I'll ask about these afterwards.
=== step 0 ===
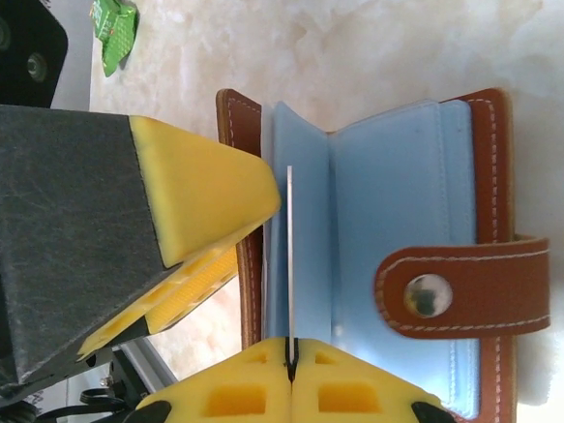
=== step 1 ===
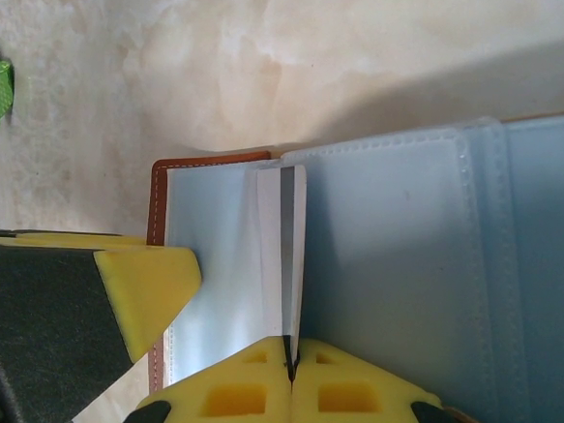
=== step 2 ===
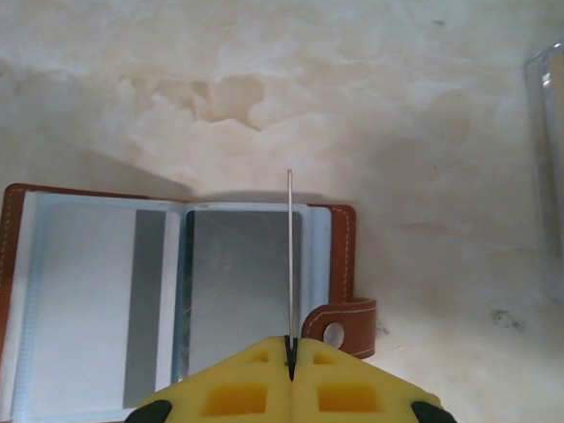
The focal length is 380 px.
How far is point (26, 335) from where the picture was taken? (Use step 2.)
Along the camera's viewing axis, point (26, 335) is 15.8 cm out.
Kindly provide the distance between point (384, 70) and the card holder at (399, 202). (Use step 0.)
The segment joining point (384, 70) and the card holder at (399, 202) has a length of 6.3 cm.
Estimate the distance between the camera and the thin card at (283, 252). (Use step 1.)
The distance between the lens and the thin card at (283, 252) is 10.2 cm.
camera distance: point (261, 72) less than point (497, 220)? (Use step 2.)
nope
